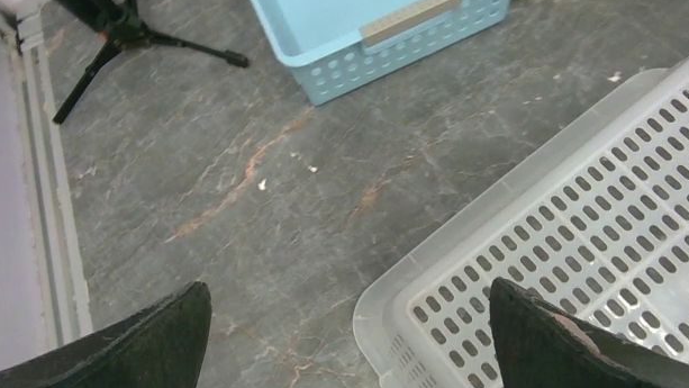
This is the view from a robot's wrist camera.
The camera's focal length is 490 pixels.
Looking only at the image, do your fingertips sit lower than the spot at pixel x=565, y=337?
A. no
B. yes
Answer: A
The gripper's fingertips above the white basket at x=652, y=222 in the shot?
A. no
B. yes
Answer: A
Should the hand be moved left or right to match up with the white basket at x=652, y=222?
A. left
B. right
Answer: B
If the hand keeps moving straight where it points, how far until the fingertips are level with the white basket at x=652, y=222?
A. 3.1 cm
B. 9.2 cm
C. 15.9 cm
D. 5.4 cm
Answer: B
